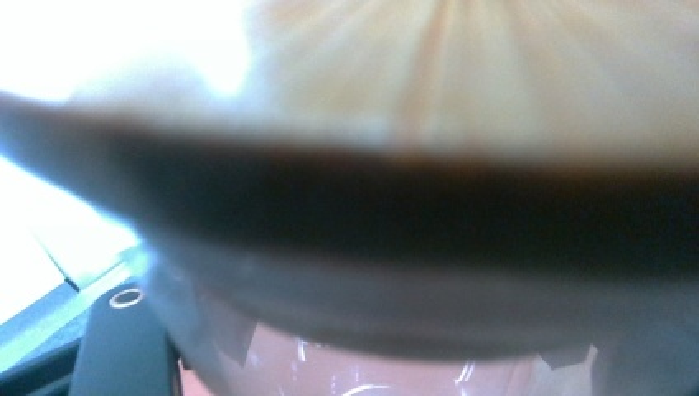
Give me the depth of the surface at column 45, row 315. Tell me briefly.
=> Close to 1.28 meters.
What's the as-the-crow-flies distance from the surface at column 45, row 315 to the surface at column 42, row 281? Tell me briefly.
=> 0.14 meters
What's the distance to the surface at column 42, row 281 from the camera position? Tell me briefly.
=> Estimated at 1.34 meters.
